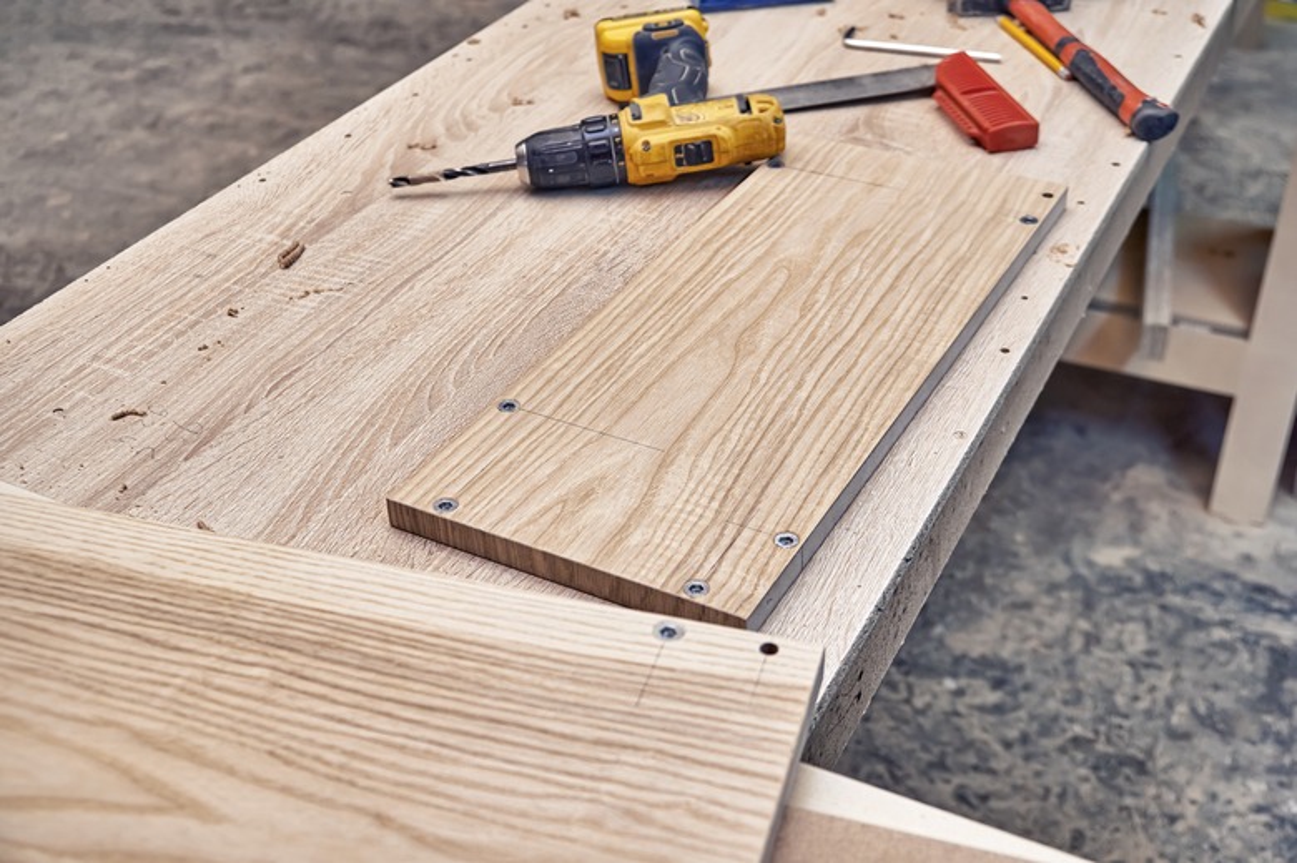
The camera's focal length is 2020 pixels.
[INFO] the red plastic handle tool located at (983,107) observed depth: 5.0 feet
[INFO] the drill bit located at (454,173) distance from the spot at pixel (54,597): 1.7 feet
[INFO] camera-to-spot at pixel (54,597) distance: 3.6 feet
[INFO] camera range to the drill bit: 4.9 feet
